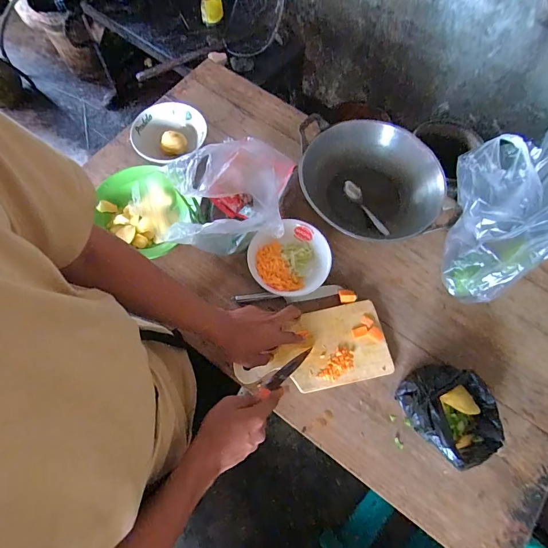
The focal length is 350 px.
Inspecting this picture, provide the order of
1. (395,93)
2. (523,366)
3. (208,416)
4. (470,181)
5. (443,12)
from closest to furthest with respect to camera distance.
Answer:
(208,416), (470,181), (523,366), (443,12), (395,93)

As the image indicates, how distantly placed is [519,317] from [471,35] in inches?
45.12

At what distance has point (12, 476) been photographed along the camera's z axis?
0.603ft

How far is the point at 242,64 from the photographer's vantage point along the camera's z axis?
1.326m

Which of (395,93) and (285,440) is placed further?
(395,93)

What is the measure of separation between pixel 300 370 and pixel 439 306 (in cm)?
32.1

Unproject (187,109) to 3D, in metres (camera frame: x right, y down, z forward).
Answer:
(-0.197, -0.374, 0.793)

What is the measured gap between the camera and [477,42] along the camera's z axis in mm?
1289

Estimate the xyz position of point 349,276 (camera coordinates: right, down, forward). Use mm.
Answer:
(161, 4, 741)

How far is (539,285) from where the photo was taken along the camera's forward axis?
72.3 cm

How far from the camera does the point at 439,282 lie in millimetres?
723

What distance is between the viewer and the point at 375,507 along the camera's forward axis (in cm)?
112.7

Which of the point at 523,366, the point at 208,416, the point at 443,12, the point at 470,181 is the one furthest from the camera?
the point at 443,12

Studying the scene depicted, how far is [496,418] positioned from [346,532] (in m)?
0.809

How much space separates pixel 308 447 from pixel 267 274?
2.969 feet

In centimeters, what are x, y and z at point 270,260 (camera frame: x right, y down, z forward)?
(-0.7, -2.6, 68.0)

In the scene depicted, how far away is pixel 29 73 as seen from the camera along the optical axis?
206.0cm

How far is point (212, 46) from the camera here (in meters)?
1.385

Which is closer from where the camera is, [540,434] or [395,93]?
[540,434]

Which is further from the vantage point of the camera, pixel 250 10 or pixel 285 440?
pixel 250 10

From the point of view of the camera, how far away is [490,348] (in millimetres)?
687

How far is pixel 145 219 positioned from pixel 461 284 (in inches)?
25.28

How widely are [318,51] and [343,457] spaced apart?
1.838 metres
